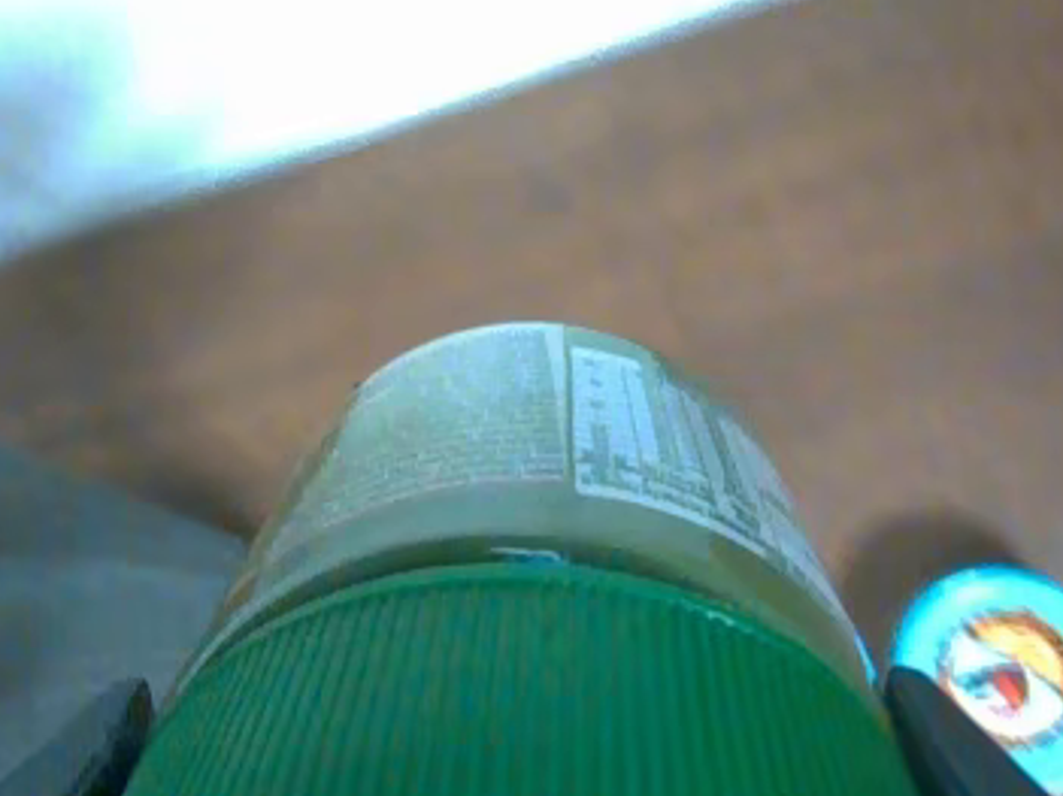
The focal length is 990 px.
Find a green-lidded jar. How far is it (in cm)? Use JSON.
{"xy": [504, 733], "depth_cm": 5.8}
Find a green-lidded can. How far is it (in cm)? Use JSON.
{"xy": [531, 443], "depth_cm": 8.9}
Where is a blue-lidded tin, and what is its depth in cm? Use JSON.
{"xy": [1003, 637], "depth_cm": 34.4}
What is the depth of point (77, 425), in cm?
49.1
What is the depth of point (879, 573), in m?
0.39
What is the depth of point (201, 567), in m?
0.44
